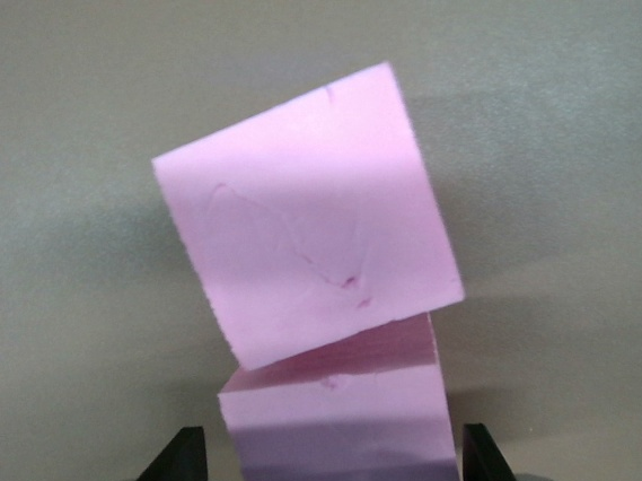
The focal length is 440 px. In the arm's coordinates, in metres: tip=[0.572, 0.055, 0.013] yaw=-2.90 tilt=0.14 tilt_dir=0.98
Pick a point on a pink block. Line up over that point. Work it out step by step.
Pink block: at (305, 211)
Going straight down, the gripper lands at: (334, 431)
Offset right in the picture ≈ 0.001 m
Offset up in the picture ≈ 0.084 m
Picture right, in the arm's axes = (cos(yaw), sin(yaw)) = (cos(-2.90), sin(-2.90)) = (-0.971, -0.239)
Picture up, in the arm's axes = (-sin(yaw), cos(yaw)) = (0.239, -0.971)
Move = offset right × picture right + offset up × picture up = 0.001 × (-0.971, -0.239) + 0.084 × (0.239, -0.971) = (0.019, -0.082) m
New position = tip + move = (0.572, 0.055) + (0.019, -0.082) = (0.591, -0.027) m
Distance to move = √(0.019² + (-0.082)²) = 0.084 m
Lined up to begin with (within 0.02 m)? 0.084 ≥ 0.02, so no
